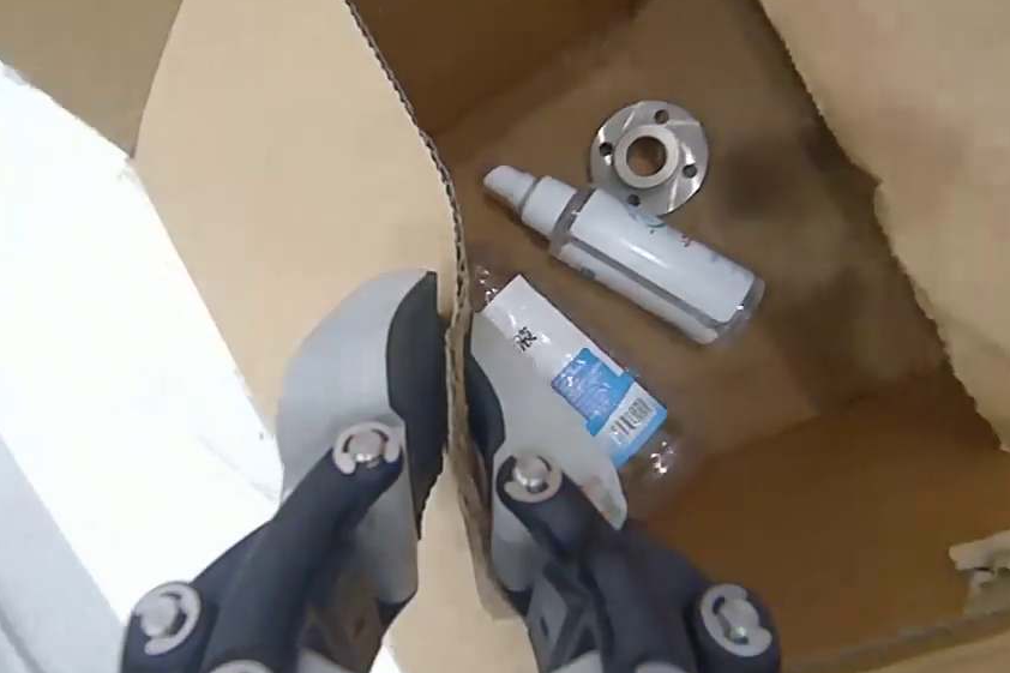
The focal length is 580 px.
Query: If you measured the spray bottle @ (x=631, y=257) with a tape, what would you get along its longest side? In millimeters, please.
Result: ~139 mm
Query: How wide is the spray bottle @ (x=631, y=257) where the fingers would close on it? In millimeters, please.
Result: ~39 mm
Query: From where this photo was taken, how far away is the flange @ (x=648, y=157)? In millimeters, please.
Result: ~269 mm
